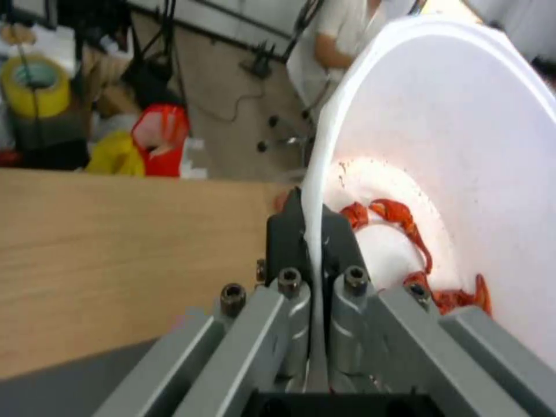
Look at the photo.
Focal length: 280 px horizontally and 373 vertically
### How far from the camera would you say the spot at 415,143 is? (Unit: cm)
About 21.4 cm.

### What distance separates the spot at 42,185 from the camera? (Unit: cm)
About 47.9 cm.

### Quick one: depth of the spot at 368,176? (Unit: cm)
About 21.6 cm.

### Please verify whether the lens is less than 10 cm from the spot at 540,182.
No.

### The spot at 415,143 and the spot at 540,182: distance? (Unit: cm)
About 7.9 cm.

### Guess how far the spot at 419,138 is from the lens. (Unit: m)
About 0.212 m.

